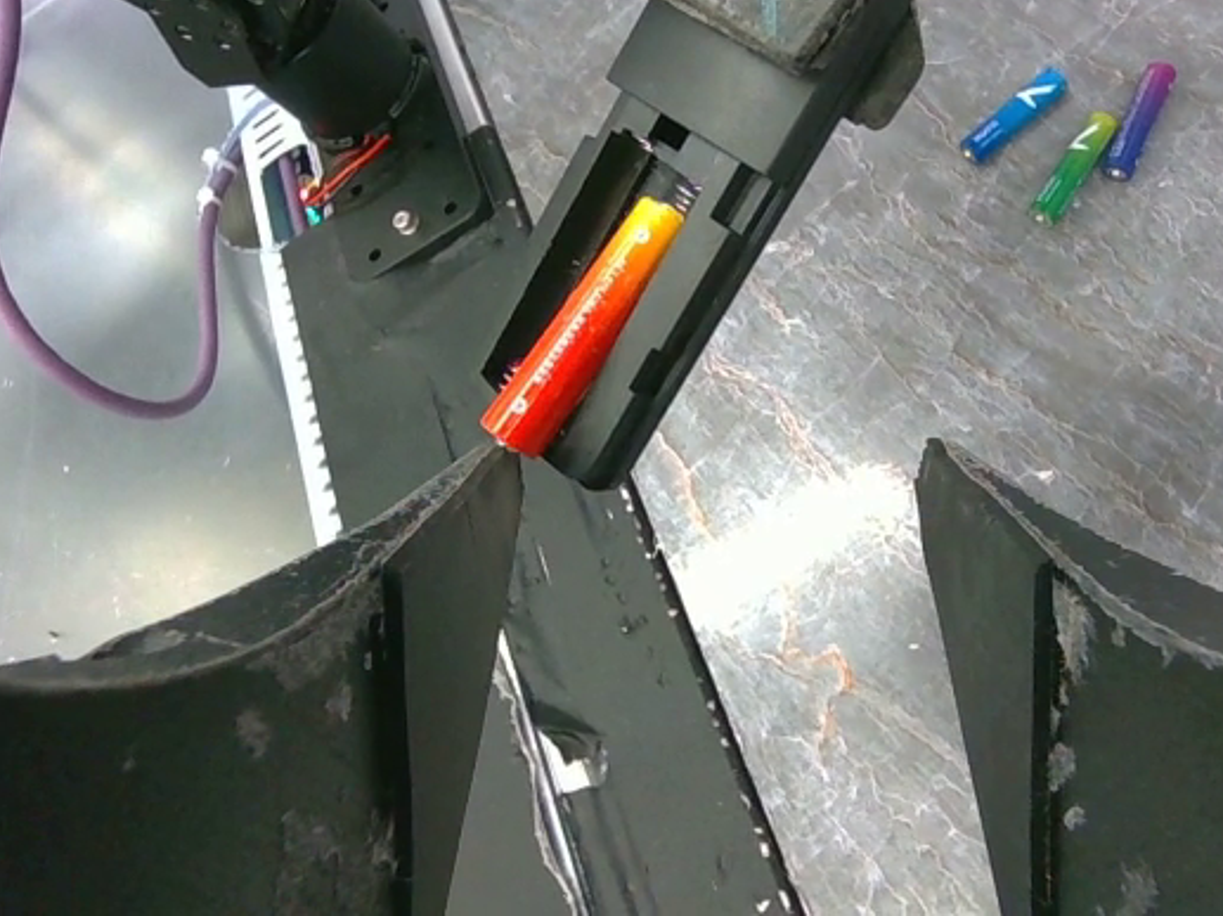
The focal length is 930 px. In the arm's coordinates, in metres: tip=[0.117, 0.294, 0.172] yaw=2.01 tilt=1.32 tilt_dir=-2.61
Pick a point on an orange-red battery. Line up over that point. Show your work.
Orange-red battery: pixel (552, 382)
Spot straight below the gripper: (889, 606)
Gap right in the image ≈ -0.017 m
Gap up in the image ≈ 0.007 m
Image right, in the arm's axes = (cos(yaw), sin(yaw)) = (cos(2.01), sin(2.01)) = (-0.425, 0.905)
Image up, in the arm's axes = (-sin(yaw), cos(yaw)) = (-0.905, -0.425)
Move = gap right × image right + gap up × image up = -0.017 × (-0.425, 0.905) + 0.007 × (-0.905, -0.425) = (0.001, -0.018) m
Target = tip + move = (0.117, 0.294) + (0.001, -0.018) = (0.118, 0.276) m
Distance to move = √(0.001² + (-0.018)²) = 0.018 m
Lined up before moving (within 0.02 m)? 0.018 < 0.02, so yes
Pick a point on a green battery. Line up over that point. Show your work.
Green battery: pixel (1082, 157)
Spot straight below the gripper: (889, 606)
Gap right in the image ≈ 0.079 m
Gap up in the image ≈ 0.140 m
Image right, in the arm's axes = (cos(yaw), sin(yaw)) = (cos(2.01), sin(2.01)) = (-0.425, 0.905)
Image up, in the arm's axes = (-sin(yaw), cos(yaw)) = (-0.905, -0.425)
Move = gap right × image right + gap up × image up = 0.079 × (-0.425, 0.905) + 0.140 × (-0.905, -0.425) = (-0.160, 0.012) m
Target = tip + move = (0.117, 0.294) + (-0.160, 0.012) = (-0.043, 0.306) m
Distance to move = √((-0.160)² + 0.012²) = 0.160 m
Lined up before moving (within 0.02 m)? 0.160 ≥ 0.02, so no
